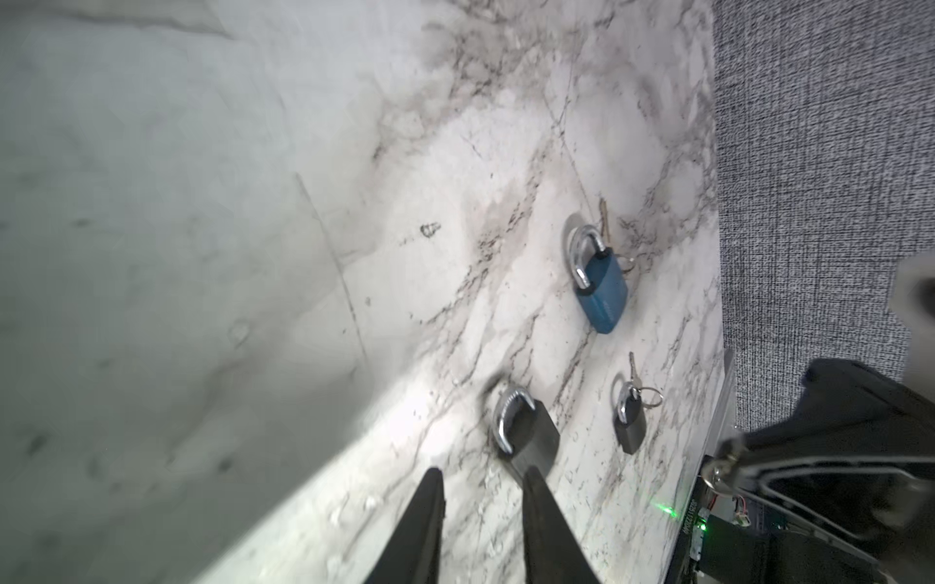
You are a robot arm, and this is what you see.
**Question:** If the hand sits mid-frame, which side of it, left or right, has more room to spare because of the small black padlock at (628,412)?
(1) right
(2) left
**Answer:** (2)

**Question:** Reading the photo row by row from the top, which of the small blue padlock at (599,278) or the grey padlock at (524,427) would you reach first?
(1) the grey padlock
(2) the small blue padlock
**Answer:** (2)

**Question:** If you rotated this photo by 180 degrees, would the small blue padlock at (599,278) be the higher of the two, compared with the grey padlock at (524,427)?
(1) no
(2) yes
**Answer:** (1)

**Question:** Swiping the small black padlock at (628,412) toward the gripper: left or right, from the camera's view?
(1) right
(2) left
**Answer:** (2)

